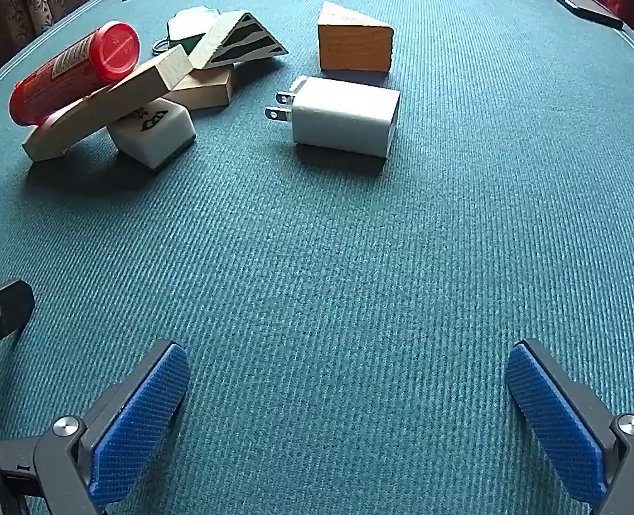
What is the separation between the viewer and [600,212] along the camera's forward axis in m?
0.139

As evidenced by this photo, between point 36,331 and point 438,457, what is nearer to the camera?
point 438,457

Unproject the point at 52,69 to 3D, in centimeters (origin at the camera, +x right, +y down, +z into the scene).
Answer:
(-13.3, -8.8, 14.2)

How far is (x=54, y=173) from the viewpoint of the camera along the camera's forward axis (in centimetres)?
17.9

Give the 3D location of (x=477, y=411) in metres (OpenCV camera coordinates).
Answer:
(0.047, 0.047, 0.102)

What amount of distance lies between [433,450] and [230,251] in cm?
9.6

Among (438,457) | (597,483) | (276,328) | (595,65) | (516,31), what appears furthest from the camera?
(516,31)

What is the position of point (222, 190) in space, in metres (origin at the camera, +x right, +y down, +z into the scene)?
(-0.040, -0.027, 0.158)

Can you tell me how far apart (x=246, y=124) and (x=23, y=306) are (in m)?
0.135

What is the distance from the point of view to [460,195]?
149mm

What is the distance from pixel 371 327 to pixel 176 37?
219 millimetres

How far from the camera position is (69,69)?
5.43 inches

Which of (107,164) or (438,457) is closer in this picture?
(438,457)

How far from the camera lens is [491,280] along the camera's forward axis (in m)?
0.126

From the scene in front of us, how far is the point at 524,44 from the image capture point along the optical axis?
23.2cm

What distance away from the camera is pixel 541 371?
0.086 meters

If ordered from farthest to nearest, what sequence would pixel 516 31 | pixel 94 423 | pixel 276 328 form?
1. pixel 516 31
2. pixel 276 328
3. pixel 94 423

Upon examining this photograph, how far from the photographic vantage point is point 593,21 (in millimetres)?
289

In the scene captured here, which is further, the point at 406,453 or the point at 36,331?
the point at 36,331

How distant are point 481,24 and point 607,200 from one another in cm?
19.5

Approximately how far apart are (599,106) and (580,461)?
22.5cm

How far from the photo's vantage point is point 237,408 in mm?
109

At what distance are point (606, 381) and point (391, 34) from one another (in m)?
0.193
